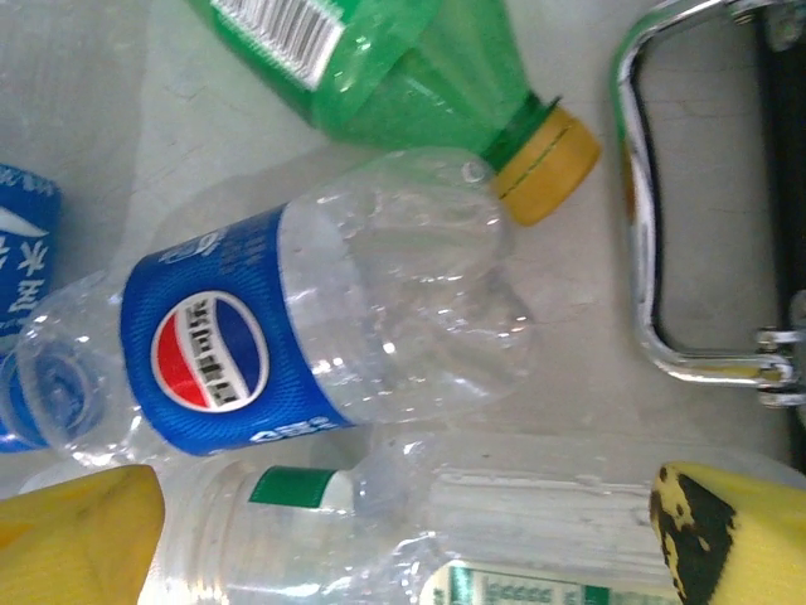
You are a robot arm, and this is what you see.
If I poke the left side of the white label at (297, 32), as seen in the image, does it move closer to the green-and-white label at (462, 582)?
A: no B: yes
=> B
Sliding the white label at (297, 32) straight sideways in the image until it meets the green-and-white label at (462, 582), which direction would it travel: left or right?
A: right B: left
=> A
